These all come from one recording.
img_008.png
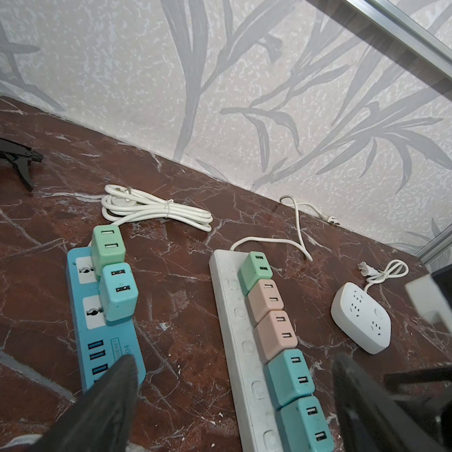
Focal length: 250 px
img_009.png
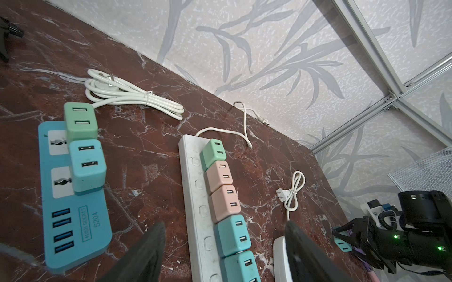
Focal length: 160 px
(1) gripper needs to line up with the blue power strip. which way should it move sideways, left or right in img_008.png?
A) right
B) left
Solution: B)
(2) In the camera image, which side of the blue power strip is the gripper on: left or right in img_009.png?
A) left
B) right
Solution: B)
